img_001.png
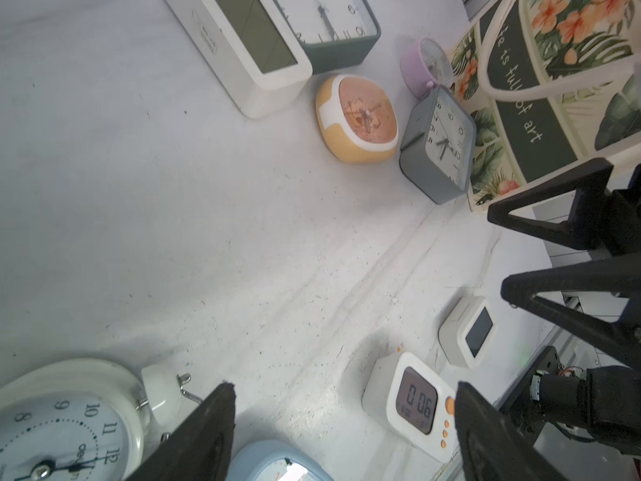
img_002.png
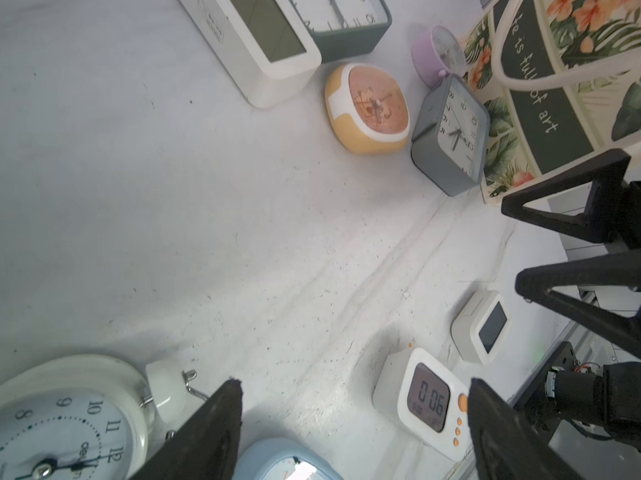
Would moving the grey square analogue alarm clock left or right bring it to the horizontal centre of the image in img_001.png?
left
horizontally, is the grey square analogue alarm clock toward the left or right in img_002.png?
right
